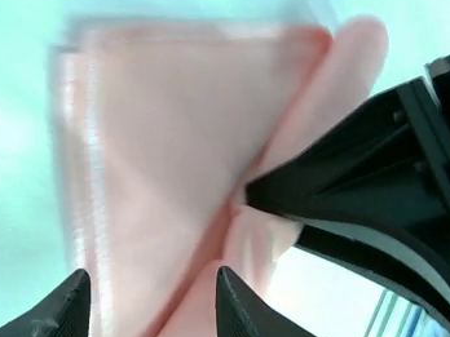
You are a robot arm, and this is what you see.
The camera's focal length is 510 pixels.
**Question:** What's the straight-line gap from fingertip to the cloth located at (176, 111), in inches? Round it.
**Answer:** 3 inches

